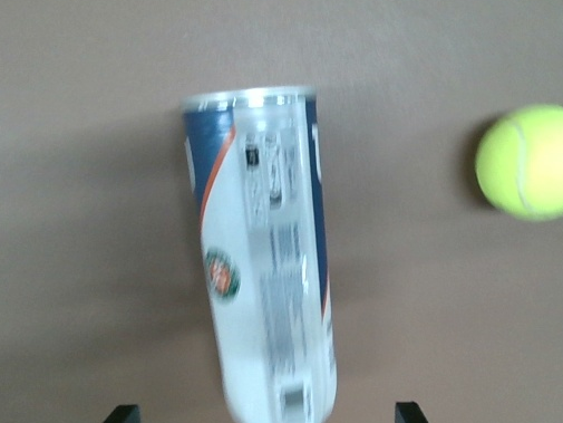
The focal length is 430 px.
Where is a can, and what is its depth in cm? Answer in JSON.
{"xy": [253, 138], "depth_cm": 21.1}
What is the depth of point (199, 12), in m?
0.254
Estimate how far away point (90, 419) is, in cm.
33.5
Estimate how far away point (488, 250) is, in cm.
31.6
